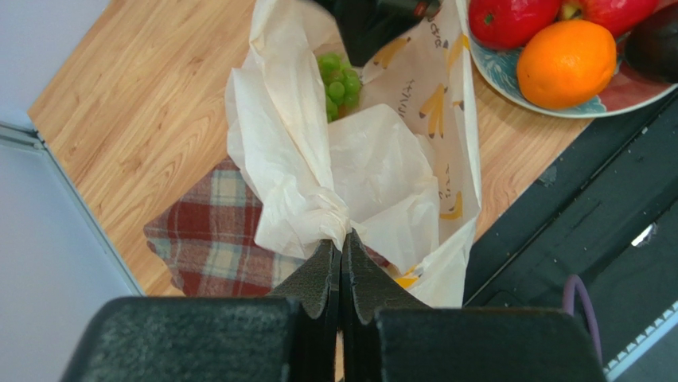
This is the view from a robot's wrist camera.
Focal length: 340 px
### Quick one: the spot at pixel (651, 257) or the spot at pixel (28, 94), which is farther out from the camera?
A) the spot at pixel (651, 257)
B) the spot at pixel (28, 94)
B)

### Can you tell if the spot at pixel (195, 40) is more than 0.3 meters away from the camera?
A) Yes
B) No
A)

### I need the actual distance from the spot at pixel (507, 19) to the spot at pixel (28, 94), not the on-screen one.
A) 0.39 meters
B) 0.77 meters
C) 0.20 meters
B)

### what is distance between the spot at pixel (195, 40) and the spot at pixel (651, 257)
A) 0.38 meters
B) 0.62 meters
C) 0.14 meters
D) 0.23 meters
B)

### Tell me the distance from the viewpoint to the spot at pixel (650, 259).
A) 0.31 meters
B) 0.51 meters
A)

